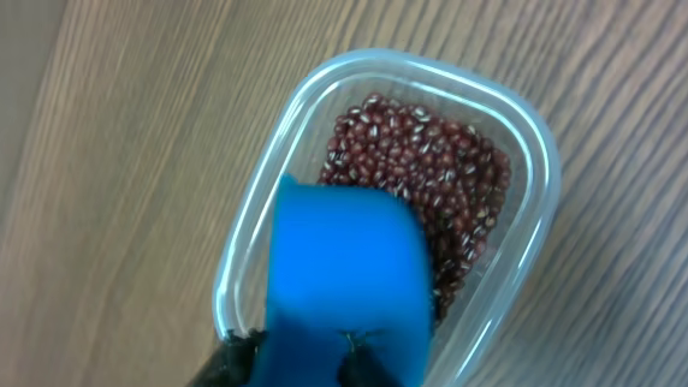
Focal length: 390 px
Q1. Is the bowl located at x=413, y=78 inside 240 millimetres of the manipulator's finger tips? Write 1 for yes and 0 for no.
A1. 1

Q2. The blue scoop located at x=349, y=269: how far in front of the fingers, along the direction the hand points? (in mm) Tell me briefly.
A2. Still 22 millimetres.

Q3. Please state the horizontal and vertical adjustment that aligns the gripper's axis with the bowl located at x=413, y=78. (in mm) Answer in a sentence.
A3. It's 43 millimetres to the right and 56 millimetres up in the gripper's frame.

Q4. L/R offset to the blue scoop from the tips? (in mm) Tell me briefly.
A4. Probably 13 millimetres to the right.

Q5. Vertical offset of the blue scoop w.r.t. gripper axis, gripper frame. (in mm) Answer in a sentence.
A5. That's 12 millimetres up, gripper frame.

